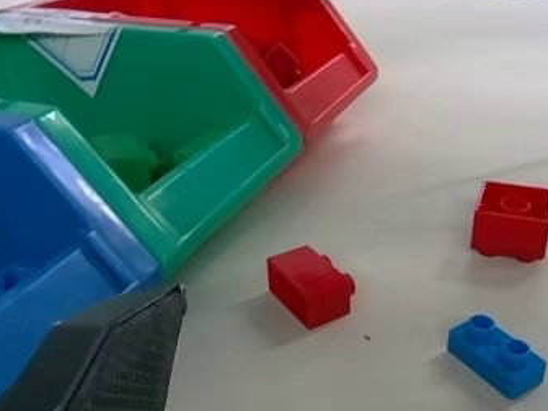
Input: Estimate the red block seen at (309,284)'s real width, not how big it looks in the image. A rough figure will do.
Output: 1 in
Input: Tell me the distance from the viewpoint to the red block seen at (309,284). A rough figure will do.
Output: 9 in
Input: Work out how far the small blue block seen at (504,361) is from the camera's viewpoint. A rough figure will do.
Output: 8 in
